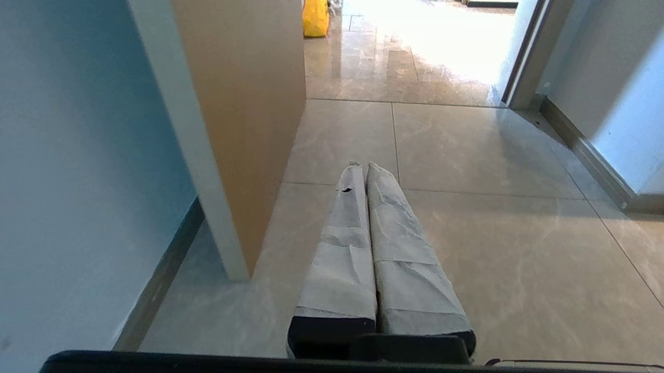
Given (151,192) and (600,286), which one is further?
(600,286)

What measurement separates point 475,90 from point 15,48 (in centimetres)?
172.8

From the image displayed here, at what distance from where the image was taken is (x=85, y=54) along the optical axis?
55.7 centimetres

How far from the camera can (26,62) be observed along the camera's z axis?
462 mm

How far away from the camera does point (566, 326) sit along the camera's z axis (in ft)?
2.541

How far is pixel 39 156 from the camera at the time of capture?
0.490m

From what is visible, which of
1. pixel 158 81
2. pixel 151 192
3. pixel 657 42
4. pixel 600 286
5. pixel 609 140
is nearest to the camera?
pixel 158 81

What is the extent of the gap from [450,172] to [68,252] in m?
1.092

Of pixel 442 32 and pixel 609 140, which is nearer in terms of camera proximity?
pixel 609 140

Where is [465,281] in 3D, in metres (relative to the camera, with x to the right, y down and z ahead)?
(0.350, 0.231, 0.865)

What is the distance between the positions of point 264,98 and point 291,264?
0.451m

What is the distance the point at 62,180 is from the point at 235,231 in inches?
12.22

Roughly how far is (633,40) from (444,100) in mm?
691

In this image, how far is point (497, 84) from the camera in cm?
169.1

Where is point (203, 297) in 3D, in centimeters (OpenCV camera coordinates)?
(-31.5, 26.1, 83.0)

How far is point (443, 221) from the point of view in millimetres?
1024

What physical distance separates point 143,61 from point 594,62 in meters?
1.477

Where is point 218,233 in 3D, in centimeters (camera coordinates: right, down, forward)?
(-24.2, 9.1, 72.9)

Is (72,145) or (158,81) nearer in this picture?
(158,81)

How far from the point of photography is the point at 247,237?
0.803 metres

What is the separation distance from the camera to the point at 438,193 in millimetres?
1116

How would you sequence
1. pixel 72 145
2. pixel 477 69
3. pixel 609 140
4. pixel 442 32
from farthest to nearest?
pixel 442 32
pixel 477 69
pixel 609 140
pixel 72 145

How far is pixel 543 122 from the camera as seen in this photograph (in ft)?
4.813
